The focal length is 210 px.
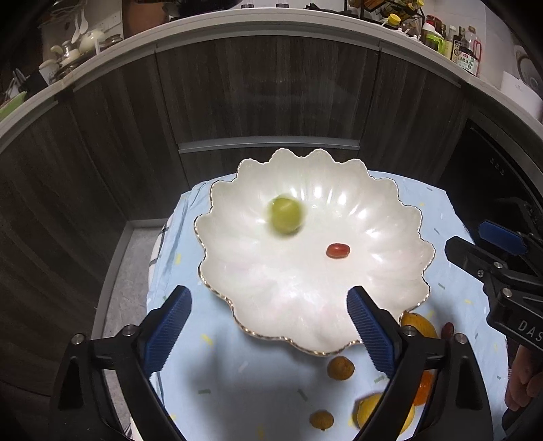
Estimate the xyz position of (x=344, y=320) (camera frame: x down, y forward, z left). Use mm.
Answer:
(97, 201, -82)

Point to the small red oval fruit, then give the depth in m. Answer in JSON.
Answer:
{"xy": [338, 250], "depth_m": 0.252}

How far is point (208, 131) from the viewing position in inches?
21.40

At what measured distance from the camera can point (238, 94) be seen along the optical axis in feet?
1.51

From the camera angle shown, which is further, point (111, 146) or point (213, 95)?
point (111, 146)

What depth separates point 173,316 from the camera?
8.4 cm

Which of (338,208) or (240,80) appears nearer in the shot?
(338,208)

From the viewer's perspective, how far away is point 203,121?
0.52 meters

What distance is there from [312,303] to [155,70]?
630 millimetres

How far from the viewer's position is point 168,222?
306 millimetres

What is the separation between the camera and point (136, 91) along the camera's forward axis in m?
0.40

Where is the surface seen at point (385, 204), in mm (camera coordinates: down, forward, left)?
(-39, 271, -172)

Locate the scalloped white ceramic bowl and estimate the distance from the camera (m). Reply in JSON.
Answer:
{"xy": [400, 217], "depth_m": 0.250}

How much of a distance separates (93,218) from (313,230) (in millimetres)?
789

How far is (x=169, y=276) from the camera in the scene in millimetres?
238

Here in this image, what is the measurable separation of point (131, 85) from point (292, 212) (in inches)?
22.78

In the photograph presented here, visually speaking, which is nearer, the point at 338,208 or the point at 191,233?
the point at 191,233

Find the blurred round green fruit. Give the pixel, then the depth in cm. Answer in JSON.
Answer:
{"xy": [285, 215], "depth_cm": 25.5}

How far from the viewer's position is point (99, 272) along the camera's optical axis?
610 mm

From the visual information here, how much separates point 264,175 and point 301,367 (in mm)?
254
